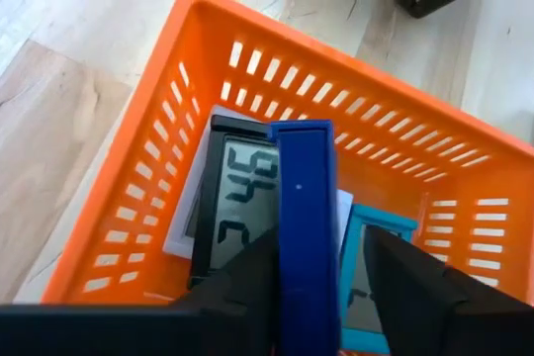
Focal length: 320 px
Q1. If the arm reached for the image centre instead of the teal box at (x=351, y=261), which way would it be off from the teal box at (x=351, y=261), right or left?
(A) left
(B) right
A1. A

Q2. To approach the teal box at (x=351, y=261), should a gripper at the image's centre head right or left in the picture?
(A) right
(B) left
A2. A

